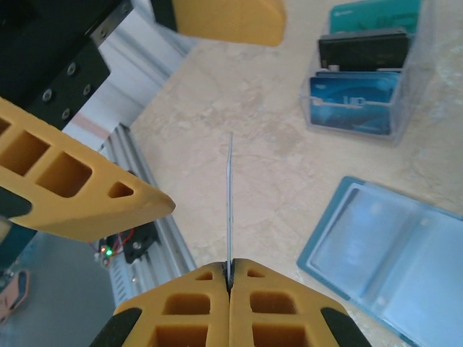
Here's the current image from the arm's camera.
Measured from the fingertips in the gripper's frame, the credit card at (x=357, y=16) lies 13 cm to the right, 8 cm up and 27 cm forward.
